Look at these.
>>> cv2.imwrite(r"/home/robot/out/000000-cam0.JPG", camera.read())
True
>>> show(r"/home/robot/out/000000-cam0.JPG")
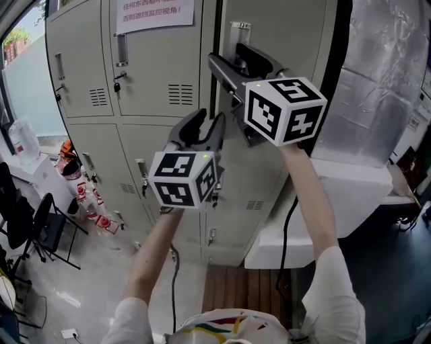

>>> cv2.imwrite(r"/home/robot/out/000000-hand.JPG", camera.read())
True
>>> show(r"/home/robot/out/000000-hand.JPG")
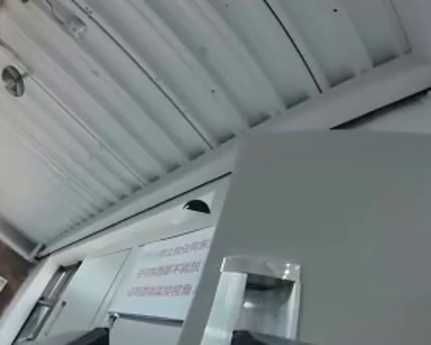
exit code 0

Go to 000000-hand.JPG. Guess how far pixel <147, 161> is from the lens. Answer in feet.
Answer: ~5.8 feet.
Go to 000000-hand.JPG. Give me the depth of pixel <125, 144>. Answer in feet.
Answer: ~5.6 feet.
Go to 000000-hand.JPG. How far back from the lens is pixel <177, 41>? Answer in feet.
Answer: ~3.9 feet.
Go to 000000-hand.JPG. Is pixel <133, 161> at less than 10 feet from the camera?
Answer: Yes.
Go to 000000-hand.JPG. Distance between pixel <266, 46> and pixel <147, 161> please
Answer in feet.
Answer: ~3.7 feet.
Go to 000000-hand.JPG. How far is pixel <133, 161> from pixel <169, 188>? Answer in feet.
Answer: ~1.3 feet.
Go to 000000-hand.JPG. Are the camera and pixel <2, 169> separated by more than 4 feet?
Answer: Yes.
